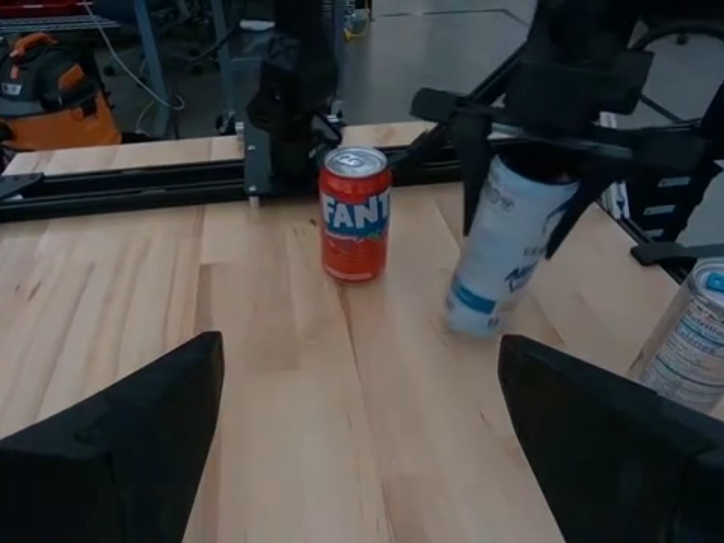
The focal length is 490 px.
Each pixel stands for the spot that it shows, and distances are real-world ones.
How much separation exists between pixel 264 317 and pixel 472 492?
23.0cm

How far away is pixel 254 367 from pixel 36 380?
0.182 meters

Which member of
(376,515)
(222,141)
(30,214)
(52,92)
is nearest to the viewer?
(376,515)

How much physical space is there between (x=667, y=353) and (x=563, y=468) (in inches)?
11.29

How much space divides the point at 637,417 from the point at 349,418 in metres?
0.320

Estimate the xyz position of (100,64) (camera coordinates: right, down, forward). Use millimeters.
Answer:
(-1794, -1423, 3226)

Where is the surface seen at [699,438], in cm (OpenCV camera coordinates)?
(4.4, 2.2, 6.6)

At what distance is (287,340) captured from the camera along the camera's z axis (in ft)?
1.417

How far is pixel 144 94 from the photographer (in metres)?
3.060

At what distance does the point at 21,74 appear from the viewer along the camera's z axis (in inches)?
74.27

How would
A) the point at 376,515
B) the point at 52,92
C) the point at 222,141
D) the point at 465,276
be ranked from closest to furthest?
the point at 376,515 < the point at 465,276 < the point at 222,141 < the point at 52,92

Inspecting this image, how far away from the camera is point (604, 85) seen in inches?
10.82

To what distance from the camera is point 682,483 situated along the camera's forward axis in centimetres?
6.4

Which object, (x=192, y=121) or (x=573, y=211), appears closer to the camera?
(x=573, y=211)

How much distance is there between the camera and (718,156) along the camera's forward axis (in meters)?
0.714

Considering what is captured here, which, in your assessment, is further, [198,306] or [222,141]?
[222,141]

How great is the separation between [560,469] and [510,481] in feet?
0.928

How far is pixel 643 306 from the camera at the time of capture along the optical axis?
478 mm

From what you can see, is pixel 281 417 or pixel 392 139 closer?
pixel 281 417

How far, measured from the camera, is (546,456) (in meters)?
0.093

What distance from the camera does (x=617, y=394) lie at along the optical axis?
7.9cm

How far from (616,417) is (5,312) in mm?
533

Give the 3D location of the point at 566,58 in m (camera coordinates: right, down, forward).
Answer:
(0.122, -0.128, 0.301)
